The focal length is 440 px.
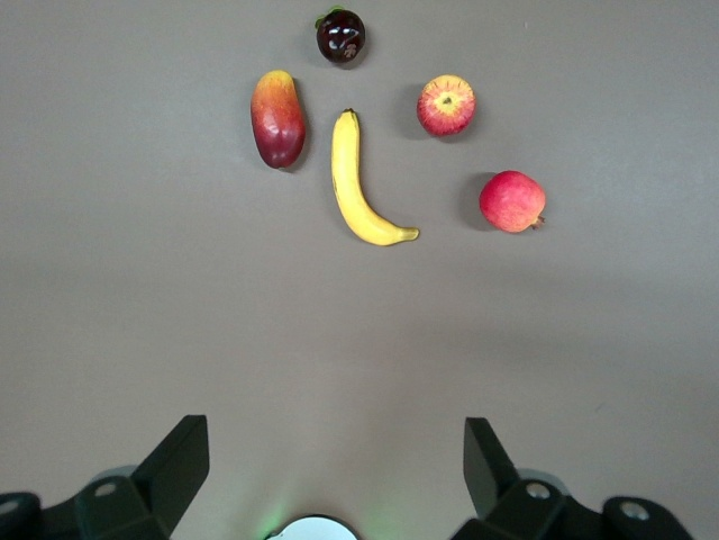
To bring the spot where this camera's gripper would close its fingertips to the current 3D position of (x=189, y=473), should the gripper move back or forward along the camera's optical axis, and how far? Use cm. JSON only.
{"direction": "back", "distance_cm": 2.9}

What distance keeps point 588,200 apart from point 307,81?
0.41 meters

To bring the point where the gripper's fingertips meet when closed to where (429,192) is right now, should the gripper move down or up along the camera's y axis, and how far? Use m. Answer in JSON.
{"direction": "up", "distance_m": 0.175}

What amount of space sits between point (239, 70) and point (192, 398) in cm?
49.7

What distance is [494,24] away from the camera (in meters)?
0.56

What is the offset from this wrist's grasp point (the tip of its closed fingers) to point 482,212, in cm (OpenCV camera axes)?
(16.3, -14.3, 39.4)

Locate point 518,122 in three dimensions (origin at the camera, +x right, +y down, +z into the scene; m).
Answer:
(0.206, -0.203, 0.575)

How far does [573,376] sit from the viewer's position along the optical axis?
63.4 cm

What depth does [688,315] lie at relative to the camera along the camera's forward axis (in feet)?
1.98

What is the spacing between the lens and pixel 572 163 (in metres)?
0.58

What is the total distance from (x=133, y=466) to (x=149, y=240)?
385 millimetres

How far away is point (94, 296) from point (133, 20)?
0.40 m

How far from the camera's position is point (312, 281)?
63.9cm

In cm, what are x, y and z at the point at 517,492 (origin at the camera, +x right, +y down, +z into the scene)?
(3.8, 5.3, 10.5)

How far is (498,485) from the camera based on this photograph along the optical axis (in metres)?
0.11

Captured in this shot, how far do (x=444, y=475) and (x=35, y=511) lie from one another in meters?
0.67

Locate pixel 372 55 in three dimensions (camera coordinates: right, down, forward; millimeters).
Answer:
(12, -290, 574)

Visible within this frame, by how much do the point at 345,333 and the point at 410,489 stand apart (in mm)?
279

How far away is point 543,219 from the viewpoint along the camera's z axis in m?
0.56

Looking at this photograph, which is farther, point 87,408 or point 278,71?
point 87,408

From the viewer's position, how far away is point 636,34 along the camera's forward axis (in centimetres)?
54.5

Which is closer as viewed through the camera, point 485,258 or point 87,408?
point 485,258

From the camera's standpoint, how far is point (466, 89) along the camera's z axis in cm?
51.4

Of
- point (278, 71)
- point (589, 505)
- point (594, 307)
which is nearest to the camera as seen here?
point (278, 71)

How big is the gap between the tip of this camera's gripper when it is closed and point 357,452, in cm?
56.7

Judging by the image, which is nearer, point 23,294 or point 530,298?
point 530,298

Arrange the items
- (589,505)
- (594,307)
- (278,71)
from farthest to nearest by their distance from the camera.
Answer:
(589,505), (594,307), (278,71)
